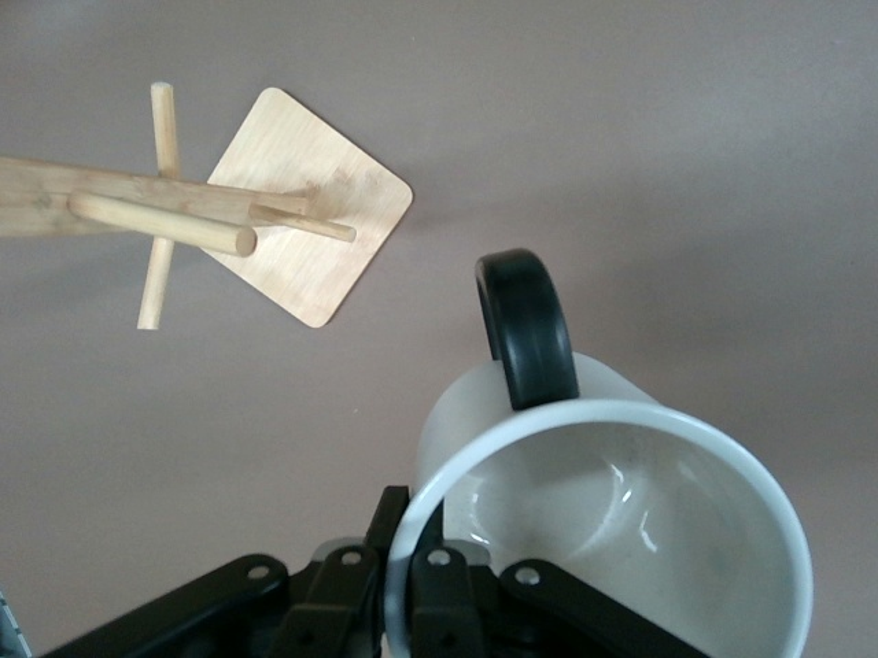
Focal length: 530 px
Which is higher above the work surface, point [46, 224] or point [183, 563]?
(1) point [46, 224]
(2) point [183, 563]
1
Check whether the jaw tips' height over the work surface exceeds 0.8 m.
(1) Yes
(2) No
2
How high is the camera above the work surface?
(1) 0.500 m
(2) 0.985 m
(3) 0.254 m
1
